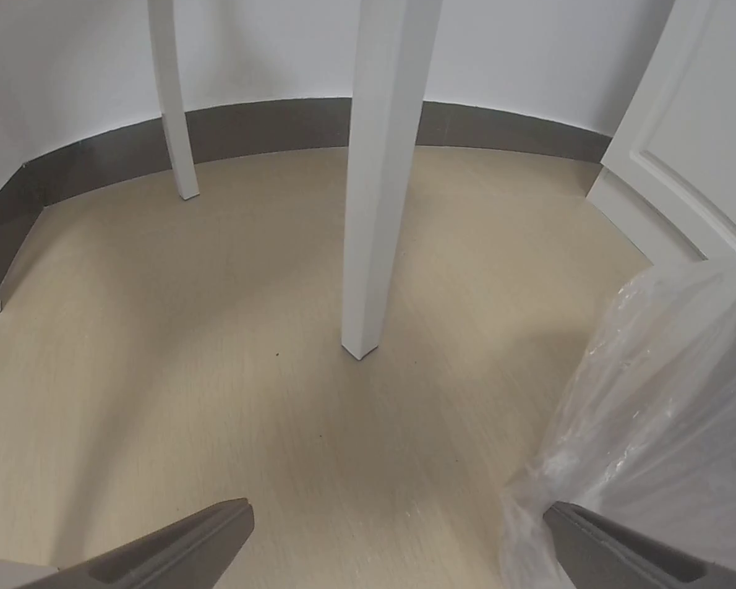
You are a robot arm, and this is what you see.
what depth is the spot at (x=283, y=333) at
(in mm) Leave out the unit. 297
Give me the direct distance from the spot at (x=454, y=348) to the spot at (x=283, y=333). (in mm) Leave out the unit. 166
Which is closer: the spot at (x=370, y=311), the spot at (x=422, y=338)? spot at (x=370, y=311)
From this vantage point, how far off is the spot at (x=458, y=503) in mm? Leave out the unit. 200
